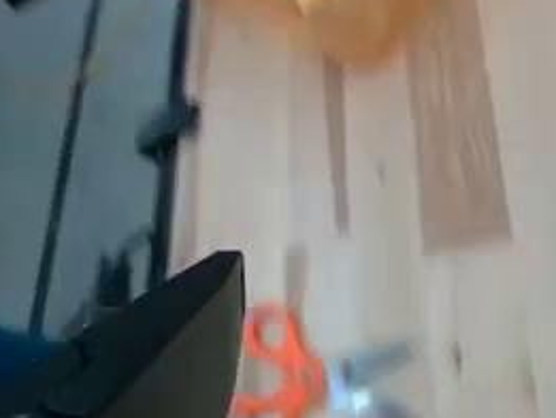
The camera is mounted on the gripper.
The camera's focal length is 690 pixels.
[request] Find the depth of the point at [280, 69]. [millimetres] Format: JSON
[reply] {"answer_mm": 452}
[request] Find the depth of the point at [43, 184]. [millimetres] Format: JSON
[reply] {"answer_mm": 2321}
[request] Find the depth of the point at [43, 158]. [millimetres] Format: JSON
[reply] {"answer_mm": 2383}
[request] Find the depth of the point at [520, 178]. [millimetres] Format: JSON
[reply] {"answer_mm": 313}
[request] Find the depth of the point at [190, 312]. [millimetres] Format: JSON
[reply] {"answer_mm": 86}
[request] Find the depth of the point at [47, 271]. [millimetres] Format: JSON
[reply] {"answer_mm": 2116}
